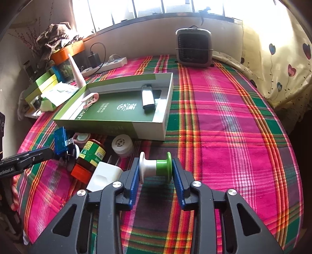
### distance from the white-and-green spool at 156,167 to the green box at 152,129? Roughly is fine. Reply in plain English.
roughly 54 mm

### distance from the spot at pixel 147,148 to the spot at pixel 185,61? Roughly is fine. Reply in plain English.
roughly 319 mm

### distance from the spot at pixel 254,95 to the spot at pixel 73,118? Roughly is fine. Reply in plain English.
roughly 442 mm

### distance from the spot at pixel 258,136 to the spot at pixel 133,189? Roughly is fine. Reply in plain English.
roughly 193 mm

